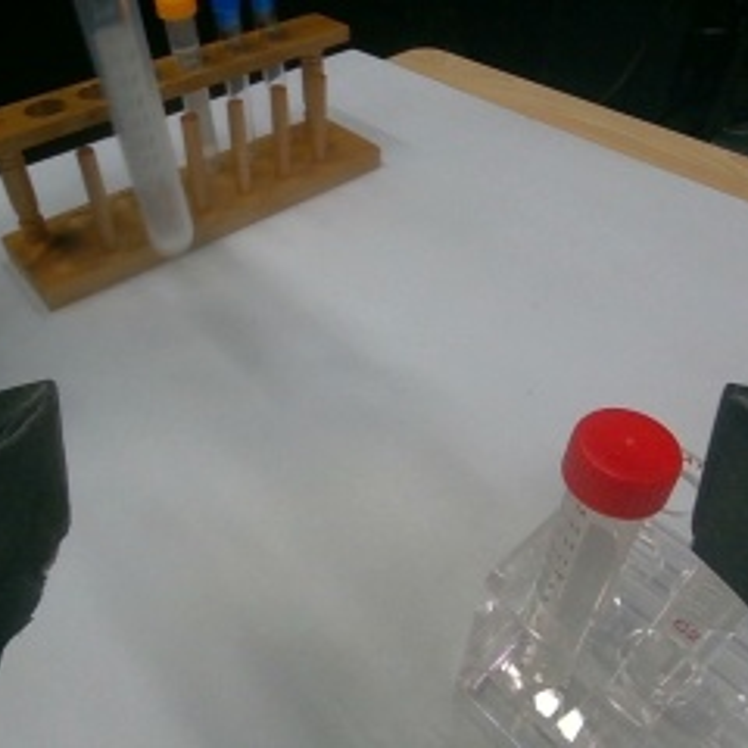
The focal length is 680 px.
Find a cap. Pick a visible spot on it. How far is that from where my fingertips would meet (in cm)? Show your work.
Where the fingertips would meet: pixel (364, 412), depth: about 11.2 cm
Cap: pixel (621, 465), depth: about 12.8 cm
Forward = object depth - fingertip depth = 12.8 - 11.2 = 1.6 cm
Right of the fingertips: about 5.0 cm
Down from the fingertips: about 1.1 cm
Distance = sqrt(forward^2 + right^2 + down^2) = sqrt(1.6^2 + 5.0^2 + 1.1^2) = 5.4 cm
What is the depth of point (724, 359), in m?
0.321
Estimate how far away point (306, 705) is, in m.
0.219
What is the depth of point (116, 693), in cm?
22.4
